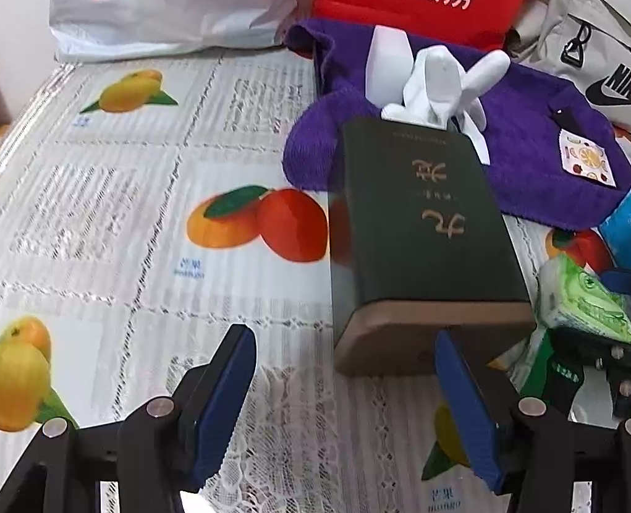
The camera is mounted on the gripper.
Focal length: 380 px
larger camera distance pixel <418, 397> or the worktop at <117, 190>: the worktop at <117, 190>
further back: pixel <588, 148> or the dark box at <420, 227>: pixel <588, 148>
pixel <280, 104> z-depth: 28.8 cm
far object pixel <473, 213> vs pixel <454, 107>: pixel <454, 107>
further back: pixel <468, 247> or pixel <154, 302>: pixel <154, 302>
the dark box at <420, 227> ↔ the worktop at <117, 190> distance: 18.5 cm
